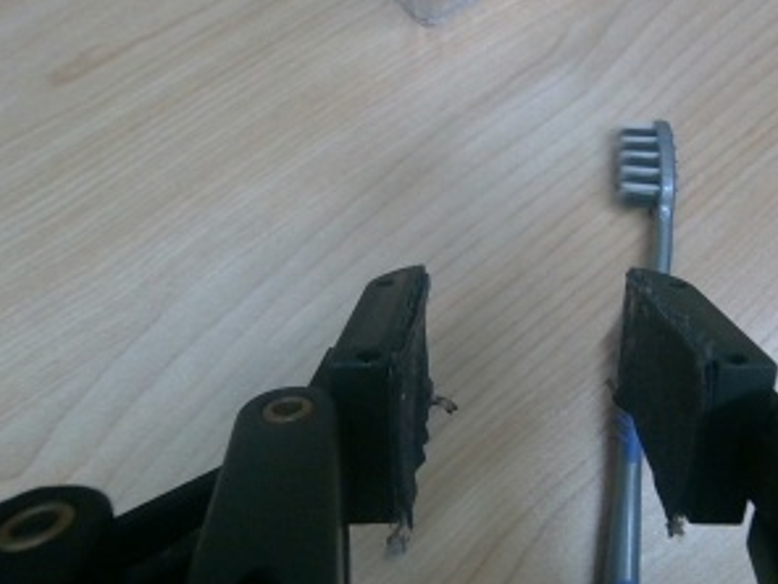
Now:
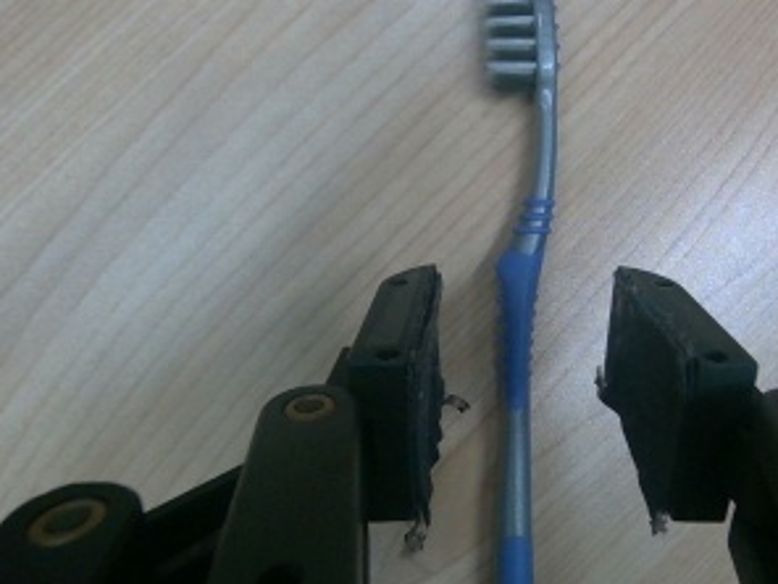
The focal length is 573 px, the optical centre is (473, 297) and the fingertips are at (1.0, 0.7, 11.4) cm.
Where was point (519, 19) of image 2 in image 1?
[647, 154]
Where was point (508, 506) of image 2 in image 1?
[619, 554]
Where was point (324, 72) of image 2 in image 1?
[488, 180]
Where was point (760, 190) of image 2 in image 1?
out of view
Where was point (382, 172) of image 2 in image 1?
[527, 258]
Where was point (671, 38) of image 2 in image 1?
[762, 178]
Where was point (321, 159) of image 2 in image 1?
[481, 243]
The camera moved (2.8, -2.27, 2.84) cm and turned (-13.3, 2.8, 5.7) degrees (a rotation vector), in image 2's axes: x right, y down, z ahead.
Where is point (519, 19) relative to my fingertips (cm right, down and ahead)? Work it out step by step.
Match in image 1: (647, 154)
Lens distortion: small
Corrected for the turn = (647, 154) rotated by (13.3, -2.8, -5.7) degrees = (609, -13)
Shift in x = 609 − 519 = 90 px
Pixels from centre = 609 − 473 = 136 px
Depth = (focal length × move right − pixels from centre × move ahead) ÷ shift = (573 × 2.8 − 136 × 2.84) ÷ 90 = (1604.4 − 386.24) ÷ 90 = 1218.16 ÷ 90 = 13.5 cm
Right of the camera = (x − centre x) × depth ÷ focal length = (519 − 473) × 13.5 ÷ 573 = 1.1 cm
Down from the camera = (y − centre y) × depth ÷ focal length = (19 − 297) × 13.5 ÷ 573 = -6.5 cm
From the fingertips = (right, down, depth) − fingertips = (1.1, -6.5, 13.5) − (1.0, 0.7, 11.4) = (0.1, -7.2, 2.1) cm
Between the fingers? no
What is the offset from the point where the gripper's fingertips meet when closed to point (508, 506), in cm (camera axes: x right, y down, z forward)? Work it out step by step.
Match in image 1: (619, 554)
Lens distortion: small
Corrected for the turn = (619, 554) rotated by (13.3, -2.8, -5.7) degrees = (597, 392)
Shift in y = 392 − 506 = -114 px
Pixels from centre = 392 − 297 = 95 px
Depth = (focal length × move down − pixels from centre × move ahead) ÷ shift = (573 × (-2.27) − 95 × 2.84) ÷ (-114) = (-1300.71 − 269.8) ÷ (-114) = -1570.51 ÷ (-114) = 13.8 cm
Right of the camera = (x − centre x) × depth ÷ focal length = (508 − 473) × 13.8 ÷ 573 = 0.8 cm
Down from the camera = (y − centre y) × depth ÷ focal length = (506 − 297) × 13.8 ÷ 573 = 5.0 cm
From the fingertips = (right, down, depth) − fingertips = (0.8, 5.0, 13.8) − (1.0, 0.7, 11.4) = (-0.2, 4.3, 2.4) cm
Between the fingers? no
